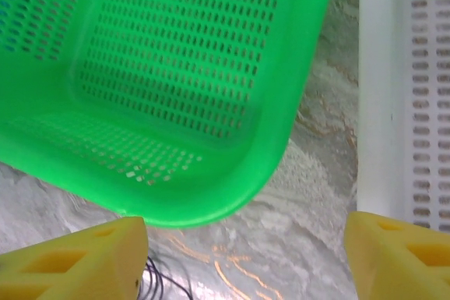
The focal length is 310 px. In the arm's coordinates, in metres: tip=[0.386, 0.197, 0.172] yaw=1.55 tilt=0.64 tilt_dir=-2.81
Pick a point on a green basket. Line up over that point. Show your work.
Green basket: at (153, 46)
Where the gripper would land: (292, 186)
Offset right in the picture ≈ -0.119 m
Offset up in the picture ≈ 0.126 m
Picture right, in the arm's axes = (cos(yaw), sin(yaw)) = (cos(1.55), sin(1.55)) = (0.021, 1.000)
Picture up, in the arm's axes = (-sin(yaw), cos(yaw)) = (-1.000, 0.021)
Move = offset right × picture right + offset up × picture up = -0.119 × (0.021, 1.000) + 0.126 × (-1.000, 0.021) = (-0.128, -0.116) m
Target = tip + move = (0.386, 0.197) + (-0.128, -0.116) = (0.258, 0.081) m
Distance to move = √((-0.128)² + (-0.116)²) = 0.173 m
Lined up to begin with (within 0.02 m)? 0.173 ≥ 0.02, so no
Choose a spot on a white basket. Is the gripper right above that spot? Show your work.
White basket: at (425, 12)
Where the gripper would land: (292, 186)
Offset right in the picture ≈ 0.104 m
Offset up in the picture ≈ 0.128 m
Picture right, in the arm's axes = (cos(yaw), sin(yaw)) = (cos(1.55), sin(1.55)) = (0.021, 1.000)
Picture up, in the arm's axes = (-sin(yaw), cos(yaw)) = (-1.000, 0.021)
Move = offset right × picture right + offset up × picture up = 0.104 × (0.021, 1.000) + 0.128 × (-1.000, 0.021) = (-0.126, 0.107) m
Target = tip + move = (0.386, 0.197) + (-0.126, 0.107) = (0.260, 0.304) m
Distance to move = √((-0.126)² + 0.107²) = 0.165 m
Lined up (within 0.02 m)? 0.165 ≥ 0.02, so no
